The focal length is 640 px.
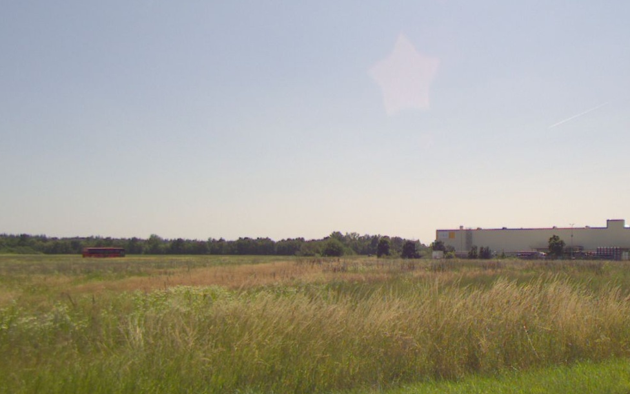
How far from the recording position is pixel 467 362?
8.27 m

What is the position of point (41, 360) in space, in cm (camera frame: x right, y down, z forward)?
(-387, 228, 980)

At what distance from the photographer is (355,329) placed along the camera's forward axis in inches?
351

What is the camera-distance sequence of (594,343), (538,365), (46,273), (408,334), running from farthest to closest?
(46,273), (594,343), (408,334), (538,365)

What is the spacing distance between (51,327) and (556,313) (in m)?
9.52

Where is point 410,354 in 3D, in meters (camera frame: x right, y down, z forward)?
(1.25, 1.96, 8.03)

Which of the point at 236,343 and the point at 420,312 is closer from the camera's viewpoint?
the point at 236,343

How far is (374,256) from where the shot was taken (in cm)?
5069

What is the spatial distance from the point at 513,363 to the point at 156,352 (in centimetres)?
465

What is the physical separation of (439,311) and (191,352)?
323 centimetres

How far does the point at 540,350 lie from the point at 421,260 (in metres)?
42.4

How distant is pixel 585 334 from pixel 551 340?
0.61 meters

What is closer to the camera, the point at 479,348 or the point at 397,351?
the point at 397,351

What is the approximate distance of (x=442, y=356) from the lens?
802 cm

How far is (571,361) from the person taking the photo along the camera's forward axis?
755cm

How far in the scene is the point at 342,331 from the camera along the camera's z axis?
8801mm

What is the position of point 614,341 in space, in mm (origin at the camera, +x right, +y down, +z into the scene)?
(4751, 2187, 9382)

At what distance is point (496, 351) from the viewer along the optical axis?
337 inches

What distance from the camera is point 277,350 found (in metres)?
8.24

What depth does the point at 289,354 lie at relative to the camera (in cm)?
805

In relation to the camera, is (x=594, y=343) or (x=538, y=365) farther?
(x=594, y=343)

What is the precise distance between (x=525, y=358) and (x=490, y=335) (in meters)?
0.58

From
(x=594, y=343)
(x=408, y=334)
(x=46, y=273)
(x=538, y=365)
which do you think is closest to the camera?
(x=538, y=365)
